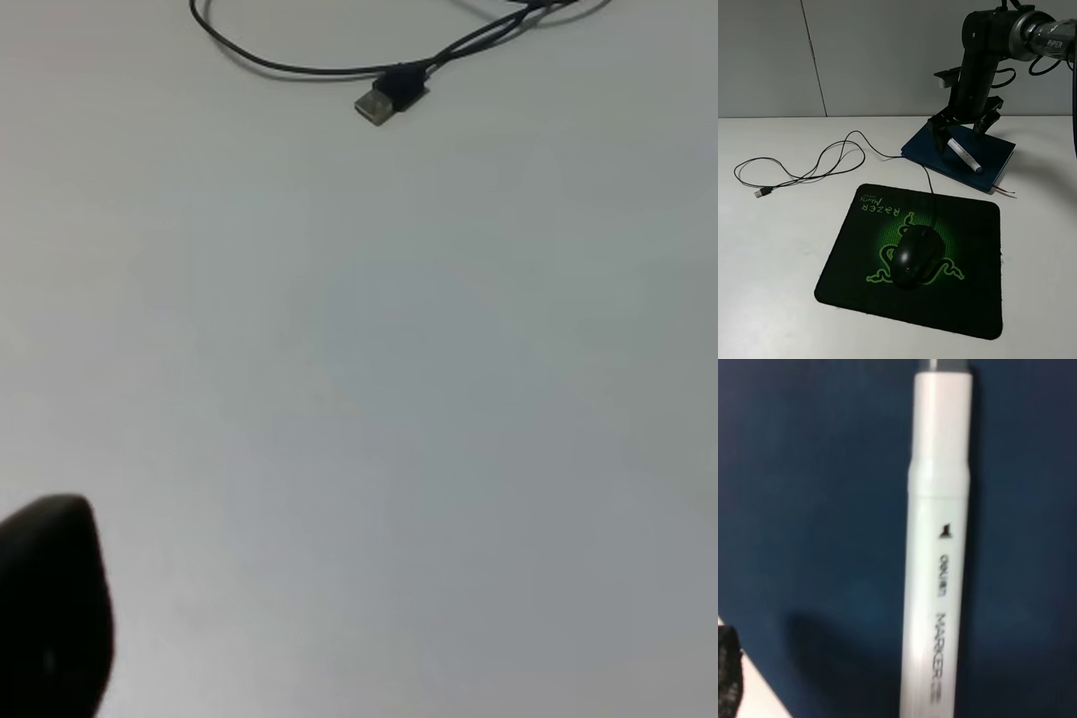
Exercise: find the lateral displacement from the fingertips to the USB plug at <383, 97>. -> 2.1 inches to the left
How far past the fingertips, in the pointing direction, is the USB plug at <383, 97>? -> approximately 13.8 inches
